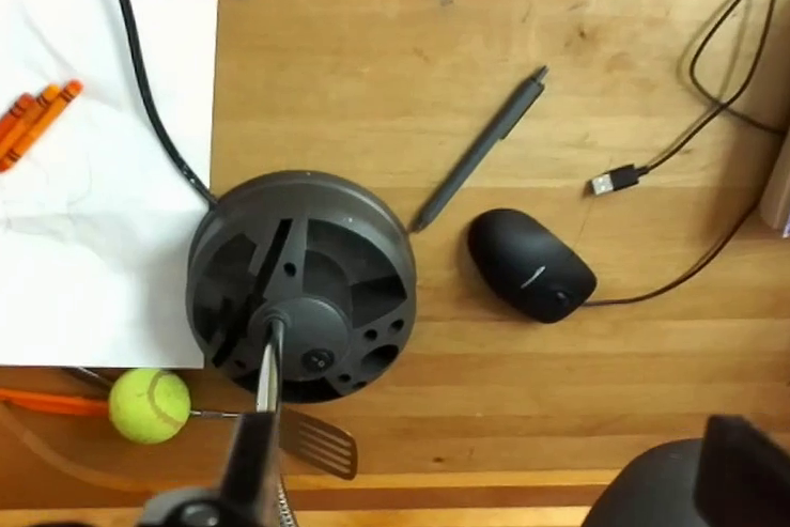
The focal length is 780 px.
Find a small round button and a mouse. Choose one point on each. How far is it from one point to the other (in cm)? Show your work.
Small round button: at (316, 358), depth: about 53.2 cm
Mouse: at (531, 265), depth: about 56.5 cm
Difference across the image: about 16.8 cm
Depth difference = 56.5 - 53.2 = 3.3 cm
Distance = sqrt(difference across the image^2 + depth difference^2) = sqrt(16.8^2 + 3.3^2) = 17.1 cm
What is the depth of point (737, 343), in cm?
63.9
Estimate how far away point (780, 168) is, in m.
0.538
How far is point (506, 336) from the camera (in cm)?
63.2
